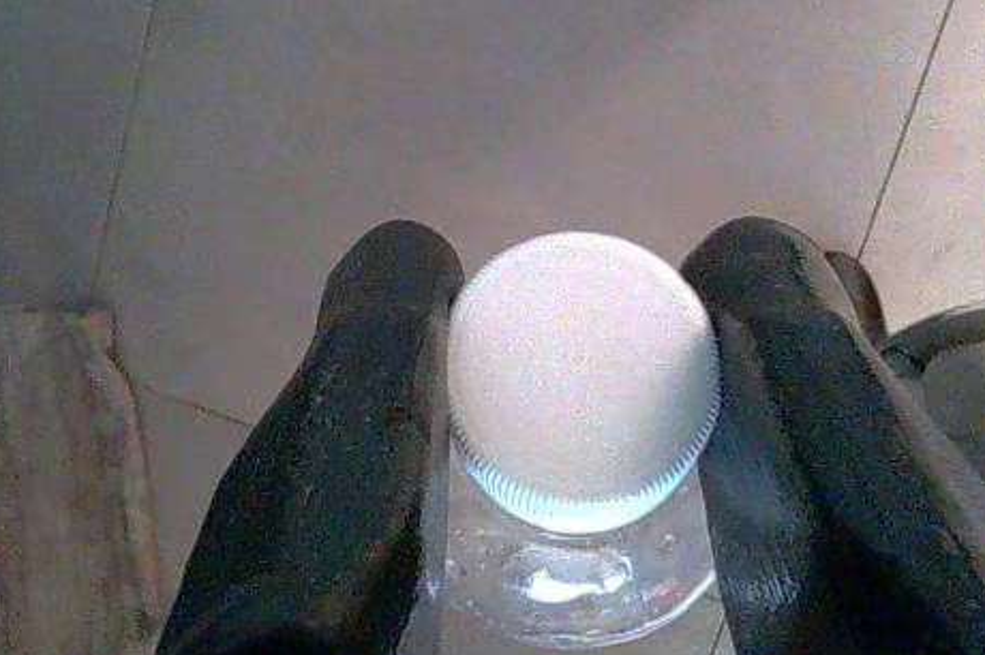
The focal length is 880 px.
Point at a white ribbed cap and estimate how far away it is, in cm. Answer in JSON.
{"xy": [583, 362], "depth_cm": 8.4}
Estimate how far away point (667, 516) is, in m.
0.098
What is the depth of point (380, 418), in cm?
6.8
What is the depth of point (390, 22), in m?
0.668
